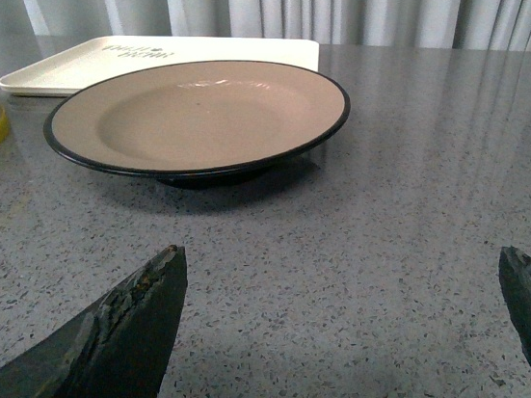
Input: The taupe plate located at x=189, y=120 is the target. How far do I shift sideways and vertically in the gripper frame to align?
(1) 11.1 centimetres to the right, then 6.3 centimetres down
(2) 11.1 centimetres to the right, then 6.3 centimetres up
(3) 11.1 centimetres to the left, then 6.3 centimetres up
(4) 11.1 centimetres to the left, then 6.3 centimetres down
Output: (4) 11.1 centimetres to the left, then 6.3 centimetres down
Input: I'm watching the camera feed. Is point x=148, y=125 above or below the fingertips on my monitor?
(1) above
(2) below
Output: (1) above
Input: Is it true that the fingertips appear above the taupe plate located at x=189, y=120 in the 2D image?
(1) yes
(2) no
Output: (2) no
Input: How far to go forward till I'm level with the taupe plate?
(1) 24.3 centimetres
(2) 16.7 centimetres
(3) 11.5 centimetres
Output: (1) 24.3 centimetres
